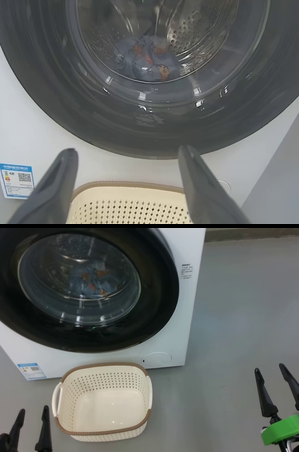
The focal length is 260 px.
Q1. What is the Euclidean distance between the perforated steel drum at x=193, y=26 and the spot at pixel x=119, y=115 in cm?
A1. 20.5 centimeters

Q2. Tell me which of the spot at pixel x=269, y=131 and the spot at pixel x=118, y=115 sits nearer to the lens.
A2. The spot at pixel x=118, y=115

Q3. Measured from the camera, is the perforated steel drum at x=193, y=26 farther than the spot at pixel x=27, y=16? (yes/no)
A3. Yes

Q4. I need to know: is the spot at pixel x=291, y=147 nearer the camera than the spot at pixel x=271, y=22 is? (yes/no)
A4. No

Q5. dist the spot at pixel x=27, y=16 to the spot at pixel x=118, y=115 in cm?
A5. 19.9 centimeters

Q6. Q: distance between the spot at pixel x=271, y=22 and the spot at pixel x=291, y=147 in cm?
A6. 75.1 centimeters

